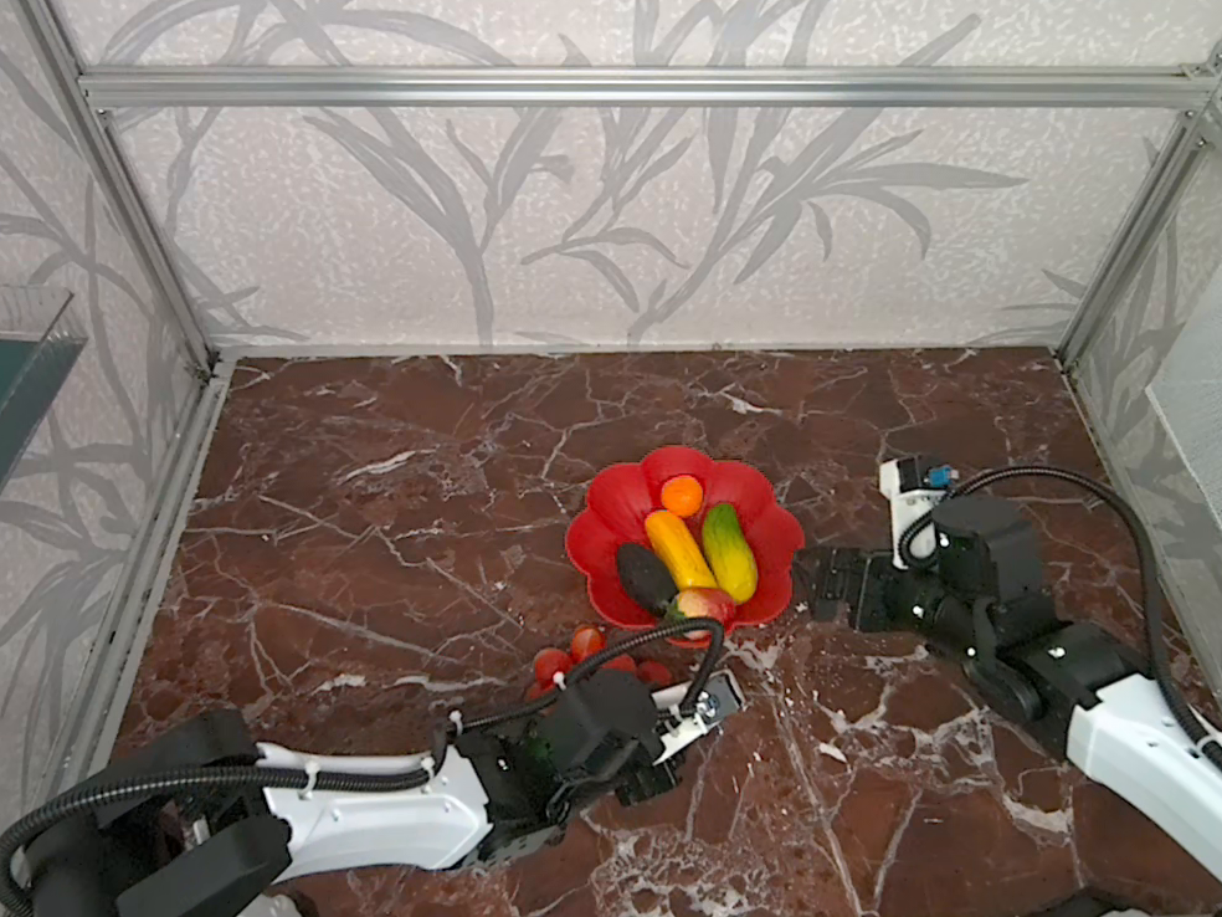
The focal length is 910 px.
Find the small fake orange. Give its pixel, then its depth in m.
(682, 495), 1.045 m
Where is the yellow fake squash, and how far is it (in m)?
(688, 564), 0.980 m
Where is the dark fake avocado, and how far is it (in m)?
(645, 578), 0.969 m
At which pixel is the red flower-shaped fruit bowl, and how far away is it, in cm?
(620, 498), 106.2 cm
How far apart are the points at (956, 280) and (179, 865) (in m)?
1.102
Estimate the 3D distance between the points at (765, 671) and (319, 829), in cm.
56.9
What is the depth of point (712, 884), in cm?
82.0
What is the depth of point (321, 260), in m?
1.162
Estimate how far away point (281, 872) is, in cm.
44.8
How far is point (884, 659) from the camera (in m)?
0.959
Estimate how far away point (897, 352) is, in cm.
125.2
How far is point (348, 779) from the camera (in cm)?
52.1
